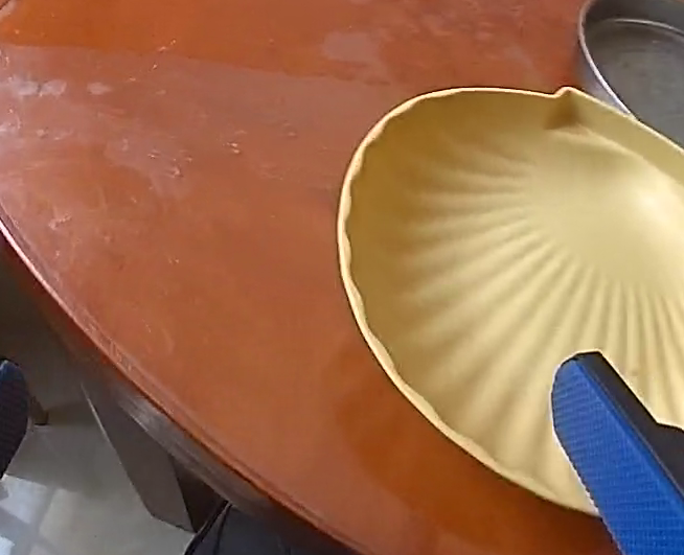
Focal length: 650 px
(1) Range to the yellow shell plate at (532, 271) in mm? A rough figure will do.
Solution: It's roughly 195mm from the lens.
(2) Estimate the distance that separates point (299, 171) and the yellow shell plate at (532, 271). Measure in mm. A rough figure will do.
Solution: roughly 82mm
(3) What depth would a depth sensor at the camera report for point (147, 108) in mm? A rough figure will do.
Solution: I'd estimate 216mm.
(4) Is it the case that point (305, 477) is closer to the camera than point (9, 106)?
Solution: Yes.
